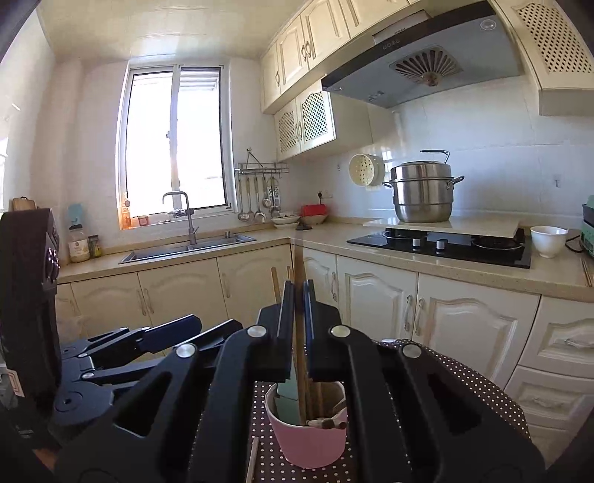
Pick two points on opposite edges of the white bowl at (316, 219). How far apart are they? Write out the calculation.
Actual size: about 18.6 cm
Edges: (302, 221), (325, 219)
Size in the image = sqrt((325 - 302)^2 + (221 - 219)^2) = 23 px
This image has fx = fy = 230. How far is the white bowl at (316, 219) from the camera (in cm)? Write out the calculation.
Depth = focal length * actual size / size in the image = 230 * 18.6 / 23 = 186.0 cm
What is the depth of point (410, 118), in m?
1.105
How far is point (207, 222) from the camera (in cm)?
162.8
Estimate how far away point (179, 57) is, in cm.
137.3
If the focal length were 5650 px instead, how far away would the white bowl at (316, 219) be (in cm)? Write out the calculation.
Depth = focal length * actual size / size in the image = 5650 * 18.6 / 23 = 4569.1 cm
